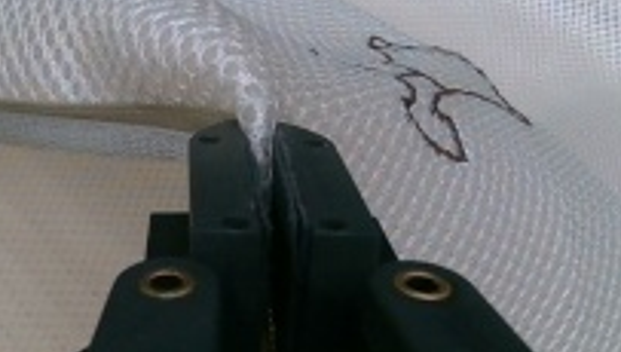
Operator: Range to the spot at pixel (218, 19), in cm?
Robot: approx. 14.0 cm
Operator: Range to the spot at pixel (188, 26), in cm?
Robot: approx. 13.3 cm
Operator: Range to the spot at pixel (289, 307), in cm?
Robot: approx. 8.5 cm
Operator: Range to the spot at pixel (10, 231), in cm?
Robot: approx. 22.8 cm
